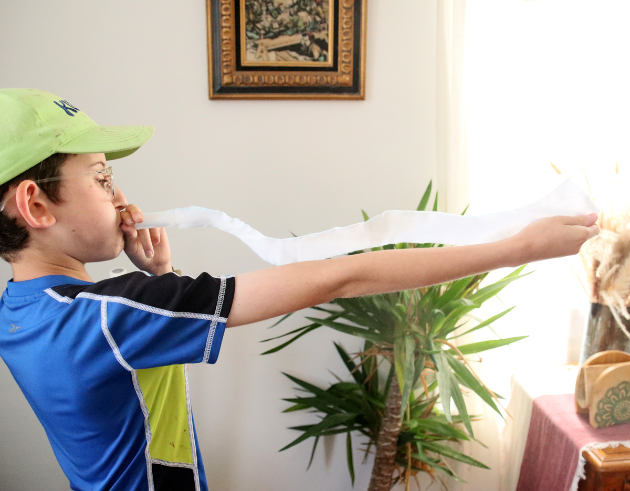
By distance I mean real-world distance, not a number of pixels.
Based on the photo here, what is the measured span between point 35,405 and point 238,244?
43.7 inches

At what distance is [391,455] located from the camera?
168 cm

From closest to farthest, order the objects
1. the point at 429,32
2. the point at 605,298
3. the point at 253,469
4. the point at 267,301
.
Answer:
the point at 267,301
the point at 605,298
the point at 429,32
the point at 253,469

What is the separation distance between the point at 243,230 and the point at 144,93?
3.71ft

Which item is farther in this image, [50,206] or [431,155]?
[431,155]

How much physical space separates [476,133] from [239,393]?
146 cm

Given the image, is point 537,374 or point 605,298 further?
point 537,374

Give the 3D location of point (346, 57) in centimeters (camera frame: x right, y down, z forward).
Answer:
(12, -72, 173)

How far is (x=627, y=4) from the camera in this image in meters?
1.65

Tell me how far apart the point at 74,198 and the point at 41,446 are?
5.84 ft

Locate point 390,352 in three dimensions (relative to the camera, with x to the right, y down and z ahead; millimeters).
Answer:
(263, 373, 1582)

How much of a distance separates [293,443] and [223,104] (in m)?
1.38

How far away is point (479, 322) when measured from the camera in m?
1.71

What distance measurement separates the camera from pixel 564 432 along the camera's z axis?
4.54 feet

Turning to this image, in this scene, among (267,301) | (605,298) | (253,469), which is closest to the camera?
(267,301)

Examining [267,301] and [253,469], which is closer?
[267,301]

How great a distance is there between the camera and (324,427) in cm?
176

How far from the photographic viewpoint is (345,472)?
209 cm

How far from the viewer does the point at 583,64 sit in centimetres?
170

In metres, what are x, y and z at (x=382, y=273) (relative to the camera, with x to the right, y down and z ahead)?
(0.11, 0.04, 0.72)

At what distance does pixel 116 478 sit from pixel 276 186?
1.23 metres

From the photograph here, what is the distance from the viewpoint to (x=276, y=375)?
1988mm

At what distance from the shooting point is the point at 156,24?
1.73 meters
